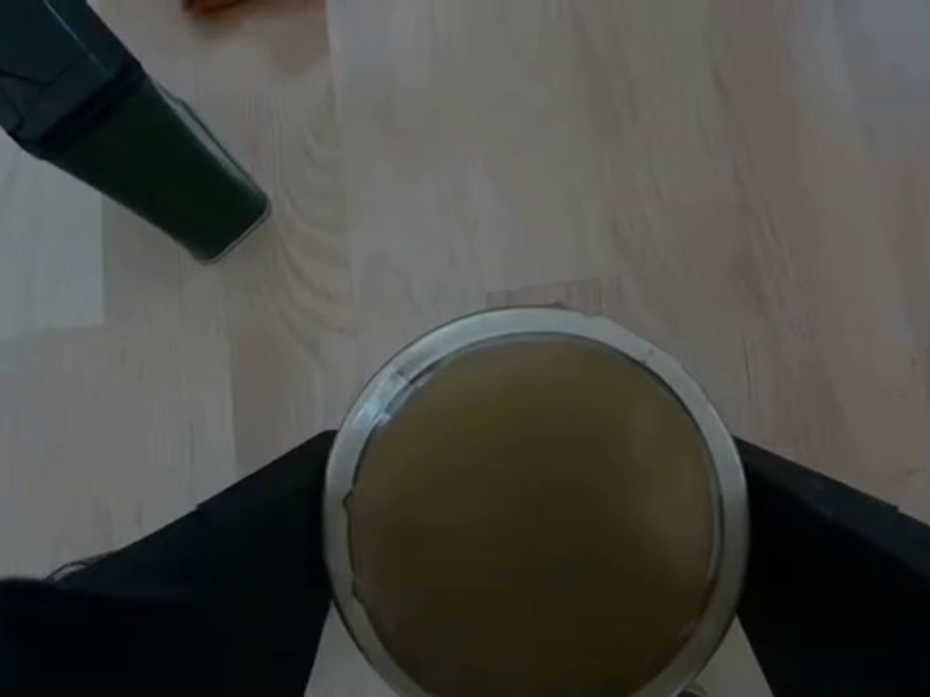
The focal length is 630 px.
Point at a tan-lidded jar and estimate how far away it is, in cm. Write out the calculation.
Location: (537, 533)
Edges: (326, 502), (744, 502)
Size in pixels = 744 - 326 = 418 px
True size ≈ 5.6 cm
Depth = focal length * true size / size in pixels = 630 * 5.6 / 418 = 8.4 cm
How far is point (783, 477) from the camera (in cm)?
8.5
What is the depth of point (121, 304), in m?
0.212
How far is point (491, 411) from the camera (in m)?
0.085
